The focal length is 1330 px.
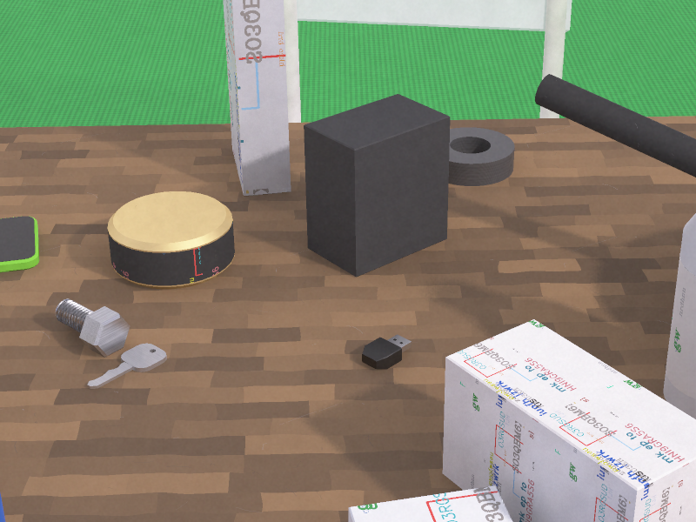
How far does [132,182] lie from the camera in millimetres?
1035

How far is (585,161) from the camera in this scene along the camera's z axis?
105.6 cm

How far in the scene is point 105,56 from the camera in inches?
142.34

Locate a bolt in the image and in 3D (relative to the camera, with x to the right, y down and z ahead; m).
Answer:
(95, 326), at (-0.154, 0.040, 0.810)

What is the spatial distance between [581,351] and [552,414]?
0.059 metres

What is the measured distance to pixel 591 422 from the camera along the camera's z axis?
627 millimetres

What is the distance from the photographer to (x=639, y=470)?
1.952 feet

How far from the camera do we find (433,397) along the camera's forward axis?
778 millimetres

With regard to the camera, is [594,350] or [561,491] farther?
[594,350]

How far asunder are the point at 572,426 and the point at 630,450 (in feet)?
0.098

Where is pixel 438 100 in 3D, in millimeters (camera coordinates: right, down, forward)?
(226, -399, 3310)

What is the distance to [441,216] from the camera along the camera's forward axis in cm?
93.2

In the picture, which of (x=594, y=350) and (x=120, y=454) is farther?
(x=594, y=350)

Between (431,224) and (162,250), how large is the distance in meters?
0.189

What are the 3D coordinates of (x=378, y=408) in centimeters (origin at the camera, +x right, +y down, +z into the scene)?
(1.7, 8.5, 76.9)

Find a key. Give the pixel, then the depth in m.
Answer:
(133, 361), 0.810 m

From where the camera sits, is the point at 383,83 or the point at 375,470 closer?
the point at 375,470

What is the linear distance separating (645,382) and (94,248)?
1.299 feet

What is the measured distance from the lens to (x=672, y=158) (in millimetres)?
836
